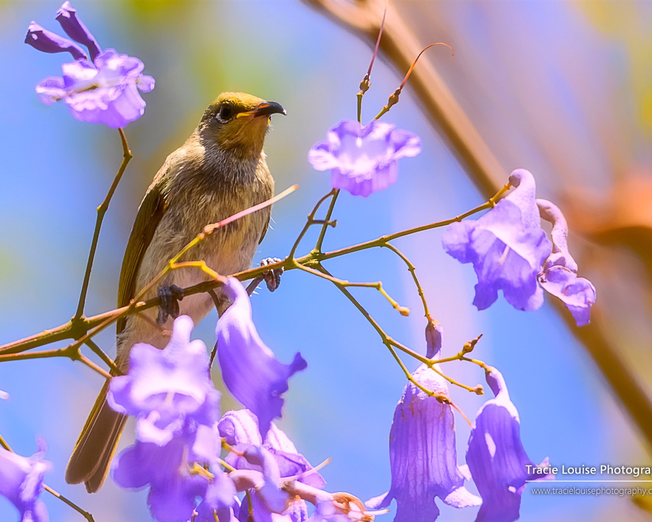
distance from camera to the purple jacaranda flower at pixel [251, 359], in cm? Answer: 30.0 cm
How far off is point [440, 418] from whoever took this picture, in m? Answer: 0.346 m
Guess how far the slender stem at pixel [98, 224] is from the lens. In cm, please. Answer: 34.3 cm
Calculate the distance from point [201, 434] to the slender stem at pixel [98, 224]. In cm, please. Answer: 9.9 cm
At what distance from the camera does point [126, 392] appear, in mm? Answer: 275 mm
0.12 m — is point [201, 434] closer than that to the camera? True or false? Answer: false
